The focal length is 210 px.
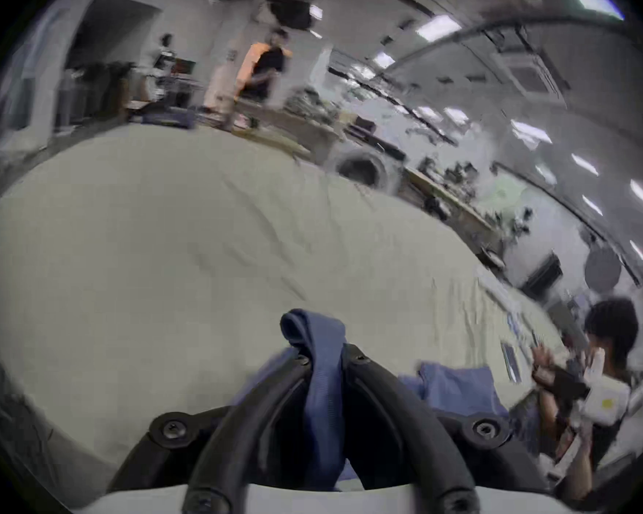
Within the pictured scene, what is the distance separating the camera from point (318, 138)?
150.1 cm

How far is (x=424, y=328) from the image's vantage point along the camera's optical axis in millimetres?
392

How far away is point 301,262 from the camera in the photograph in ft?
1.26

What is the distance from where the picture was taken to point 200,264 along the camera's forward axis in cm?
27.9

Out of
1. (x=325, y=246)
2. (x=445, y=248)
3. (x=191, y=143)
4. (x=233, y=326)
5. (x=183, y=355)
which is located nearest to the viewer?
(x=183, y=355)

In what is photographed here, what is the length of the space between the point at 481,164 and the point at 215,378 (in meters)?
7.98

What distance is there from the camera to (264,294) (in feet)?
0.97

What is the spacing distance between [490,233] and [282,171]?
8.260ft

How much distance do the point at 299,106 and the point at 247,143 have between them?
870 mm

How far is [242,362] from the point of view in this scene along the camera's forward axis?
0.21 meters

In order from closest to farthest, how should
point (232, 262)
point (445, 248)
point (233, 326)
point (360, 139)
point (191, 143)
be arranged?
point (233, 326) → point (232, 262) → point (191, 143) → point (445, 248) → point (360, 139)

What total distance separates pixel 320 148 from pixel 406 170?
0.72 meters

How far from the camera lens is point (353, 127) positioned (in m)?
1.32

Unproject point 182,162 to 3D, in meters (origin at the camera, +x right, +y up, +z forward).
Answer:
(-0.391, 0.261, 0.461)

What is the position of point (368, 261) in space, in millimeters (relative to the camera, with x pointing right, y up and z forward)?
(113, -11, 491)

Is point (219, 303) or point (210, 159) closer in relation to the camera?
point (219, 303)

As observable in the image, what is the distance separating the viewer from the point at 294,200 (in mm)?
564

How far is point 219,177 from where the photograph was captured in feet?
1.59

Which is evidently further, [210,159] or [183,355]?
[210,159]

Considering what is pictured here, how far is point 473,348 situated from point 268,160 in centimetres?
91.5

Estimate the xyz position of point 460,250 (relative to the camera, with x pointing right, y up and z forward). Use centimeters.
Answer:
(77.4, 3.7, 98.9)

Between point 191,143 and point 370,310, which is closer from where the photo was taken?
point 370,310

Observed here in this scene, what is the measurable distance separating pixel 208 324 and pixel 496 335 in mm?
777
